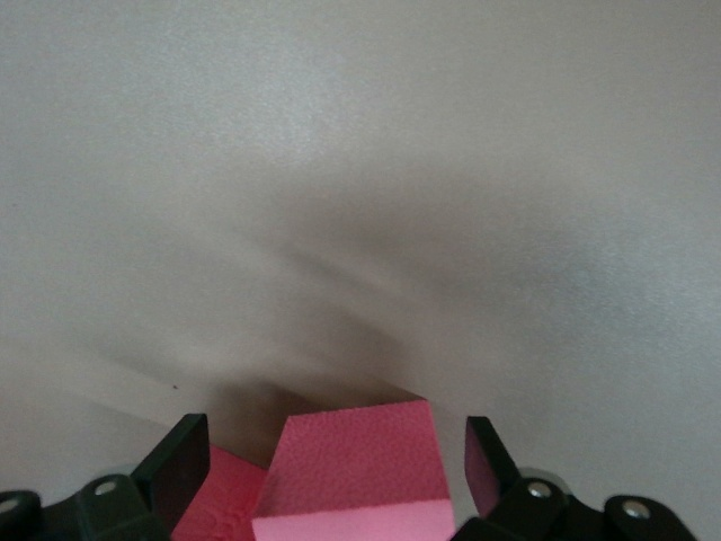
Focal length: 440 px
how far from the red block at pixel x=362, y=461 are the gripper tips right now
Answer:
19 mm
